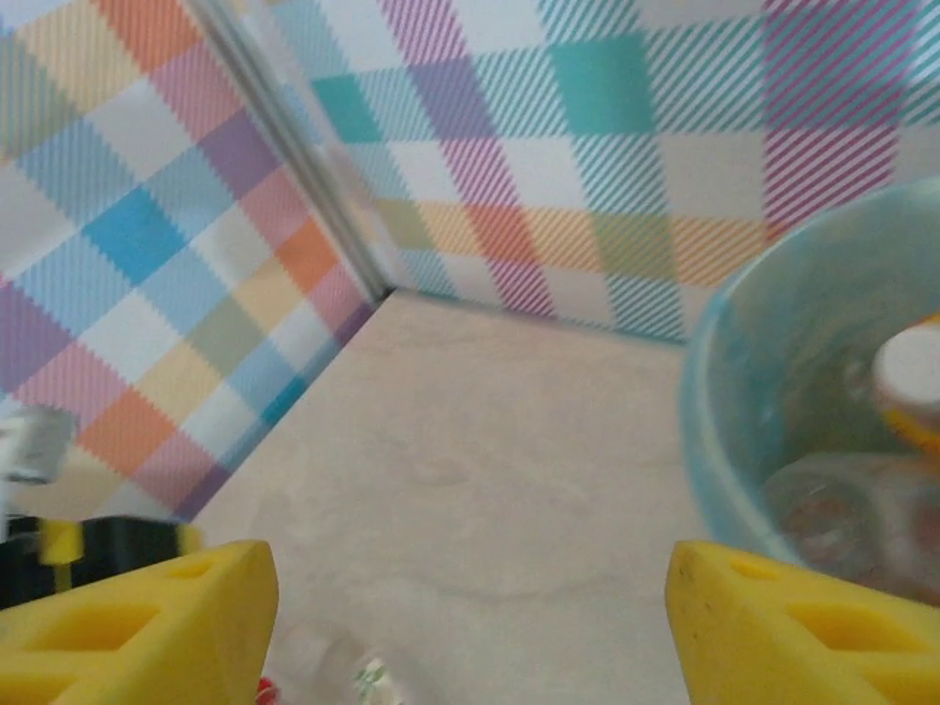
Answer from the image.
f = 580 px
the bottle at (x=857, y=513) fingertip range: 21.6 centimeters.
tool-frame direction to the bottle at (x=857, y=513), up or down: Down.
